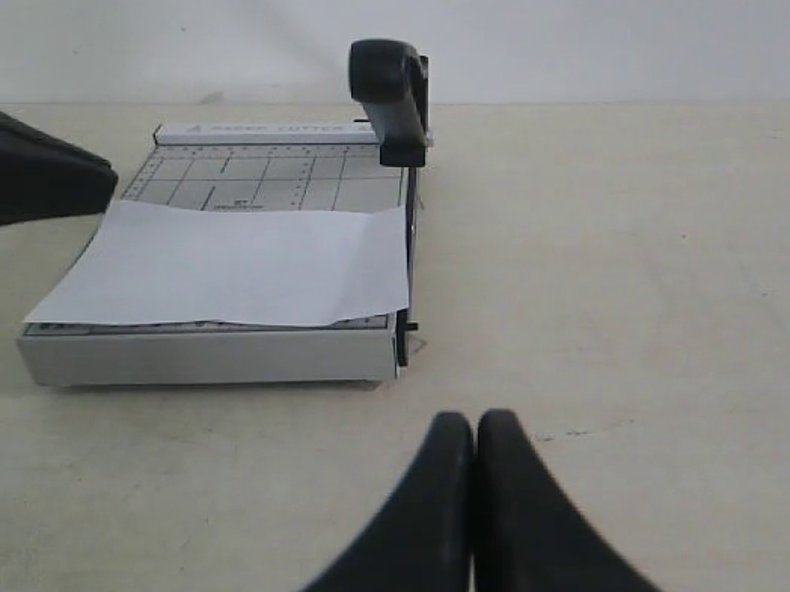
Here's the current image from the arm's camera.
| the paper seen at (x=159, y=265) distance from viewpoint | 40.4 centimeters |
